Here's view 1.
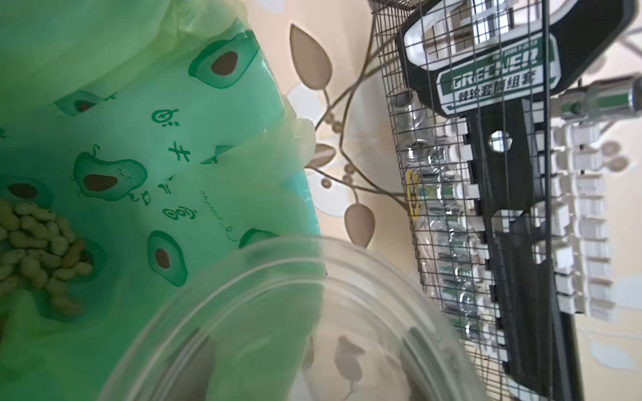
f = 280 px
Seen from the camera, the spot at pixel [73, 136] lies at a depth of 21 centimeters.
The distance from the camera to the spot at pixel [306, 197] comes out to 21 centimeters.
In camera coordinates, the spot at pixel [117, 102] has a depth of 19 centimeters.
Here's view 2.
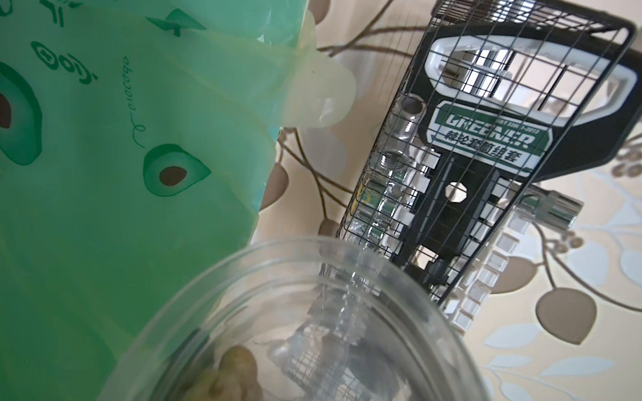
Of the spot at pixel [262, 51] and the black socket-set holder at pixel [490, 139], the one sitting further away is the black socket-set holder at pixel [490, 139].
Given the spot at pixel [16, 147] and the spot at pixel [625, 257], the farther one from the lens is the spot at pixel [625, 257].
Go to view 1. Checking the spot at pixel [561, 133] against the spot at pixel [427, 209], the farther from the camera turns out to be the spot at pixel [427, 209].
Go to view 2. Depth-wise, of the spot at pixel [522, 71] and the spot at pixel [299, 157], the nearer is the spot at pixel [522, 71].
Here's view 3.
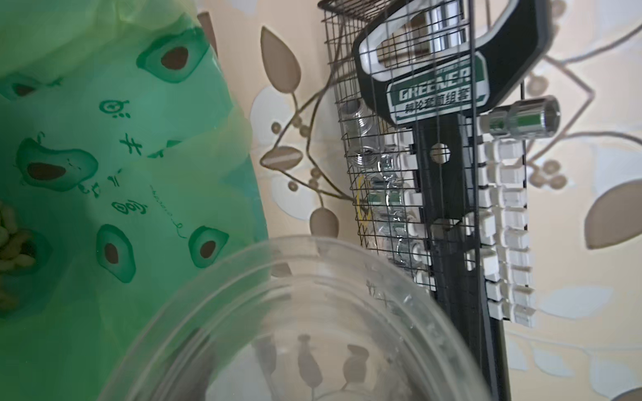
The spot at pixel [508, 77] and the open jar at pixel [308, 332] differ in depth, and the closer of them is the open jar at pixel [308, 332].
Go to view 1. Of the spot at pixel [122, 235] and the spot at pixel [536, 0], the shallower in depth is the spot at pixel [536, 0].
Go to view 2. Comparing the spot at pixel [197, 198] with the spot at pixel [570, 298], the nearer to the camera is the spot at pixel [197, 198].
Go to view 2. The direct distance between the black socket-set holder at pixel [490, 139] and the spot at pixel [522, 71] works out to 4 centimeters.
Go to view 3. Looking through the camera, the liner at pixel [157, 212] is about 24 centimeters away.
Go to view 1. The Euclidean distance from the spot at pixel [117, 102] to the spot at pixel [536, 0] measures 27 centimeters.
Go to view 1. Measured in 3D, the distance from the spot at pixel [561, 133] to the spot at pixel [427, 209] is 10 centimeters.
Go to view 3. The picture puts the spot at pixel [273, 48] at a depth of 37 centimeters.
